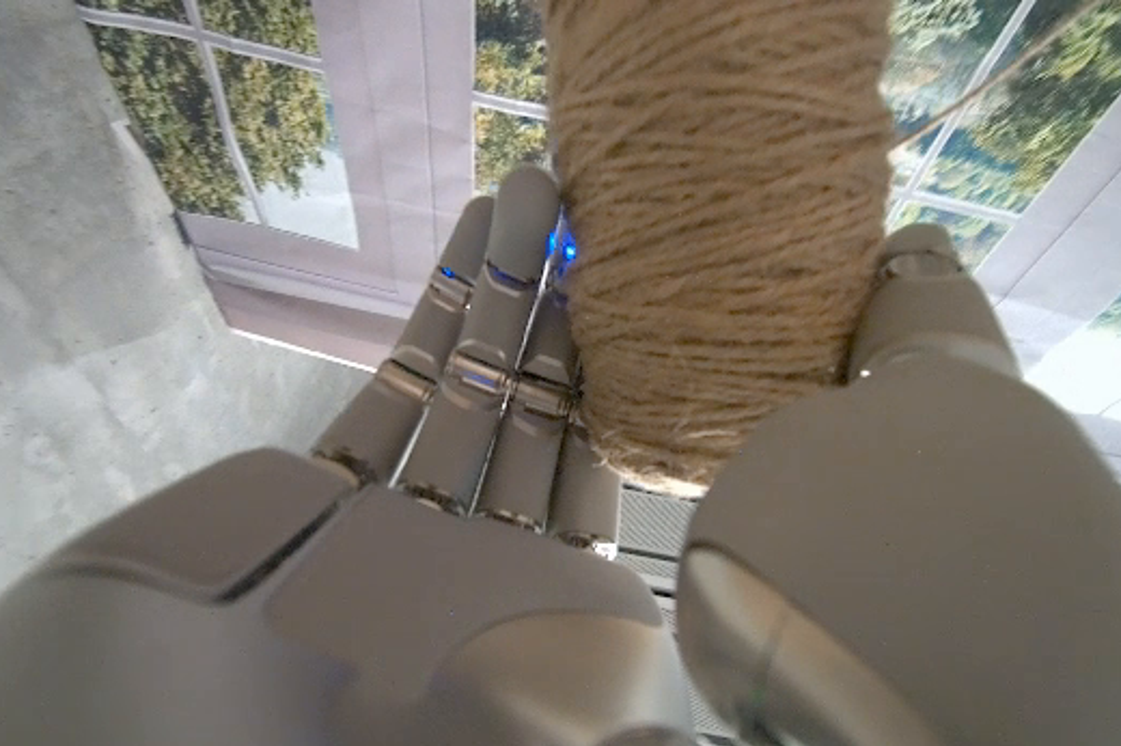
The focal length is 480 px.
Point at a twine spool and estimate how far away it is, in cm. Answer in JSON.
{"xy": [718, 115], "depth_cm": 7.8}
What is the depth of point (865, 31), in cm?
7.6
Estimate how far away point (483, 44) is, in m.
0.452
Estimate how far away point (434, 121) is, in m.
0.506
